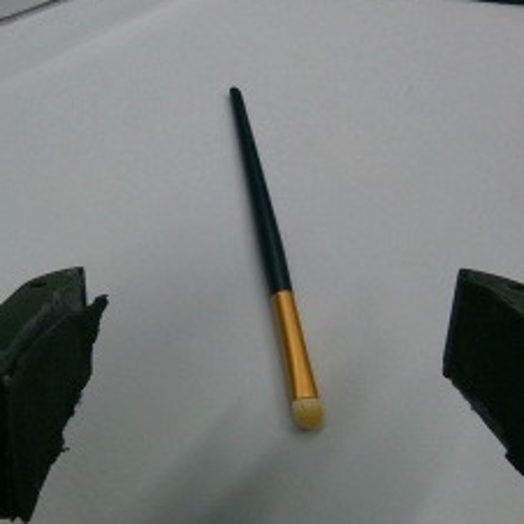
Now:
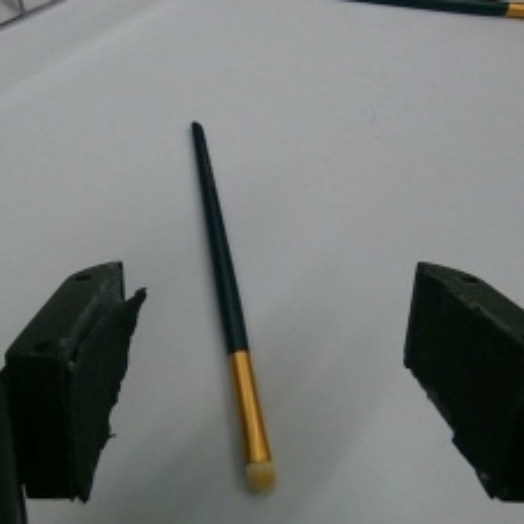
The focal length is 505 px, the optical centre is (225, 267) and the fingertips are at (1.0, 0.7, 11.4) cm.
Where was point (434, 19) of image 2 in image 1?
[466, 7]
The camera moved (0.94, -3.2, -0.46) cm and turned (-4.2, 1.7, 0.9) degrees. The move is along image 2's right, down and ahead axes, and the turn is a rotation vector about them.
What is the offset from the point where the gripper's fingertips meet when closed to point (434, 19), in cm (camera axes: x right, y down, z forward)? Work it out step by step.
Match in image 1: (466, 7)
Lens distortion: small
Without the rotation = (466, 7) rotated by (4.2, -1.7, -0.9) degrees = (453, -42)
Parallax in y = -42 - 19 = -61 px
Pixels from centre = -42 - 267 = -309 px
Depth = (focal length · move down - pixels from centre · move ahead) / parallax = (505 · (-3.2) - (-309) · (-0.46)) / (-61) = (-1616 - 142.14) / (-61) = -1758.14 / (-61) = 28.8 cm
Right of the camera ≈ 12.1 cm
Down from the camera ≈ -14.3 cm
From the fingertips = (right, down, depth) - fingertips = (12.1, -14.3, 28.8) - (1.0, 0.7, 11.4) = (11.1, -15.0, 17.4) cm
Between the fingers? no
